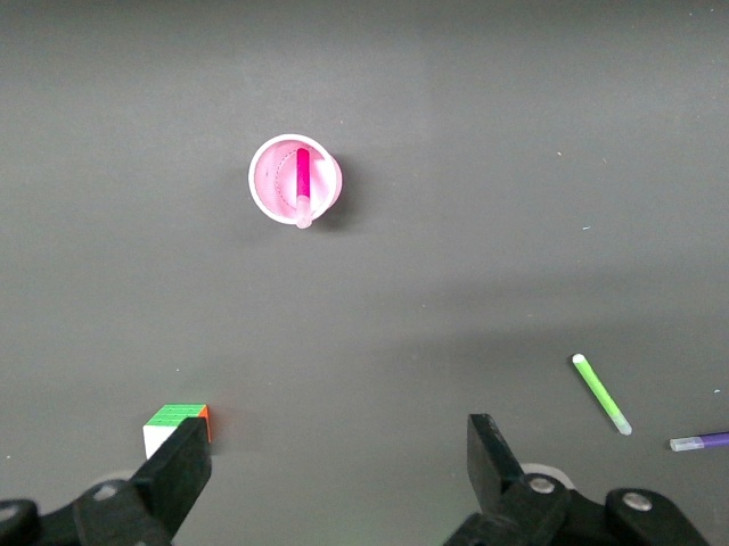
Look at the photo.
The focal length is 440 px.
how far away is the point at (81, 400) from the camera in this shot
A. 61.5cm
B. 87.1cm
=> A
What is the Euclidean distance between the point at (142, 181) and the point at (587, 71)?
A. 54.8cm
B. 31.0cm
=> A
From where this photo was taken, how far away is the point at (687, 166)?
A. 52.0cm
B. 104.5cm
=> A
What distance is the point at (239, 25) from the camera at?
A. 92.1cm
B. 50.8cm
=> B
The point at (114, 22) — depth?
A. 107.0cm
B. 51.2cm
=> B
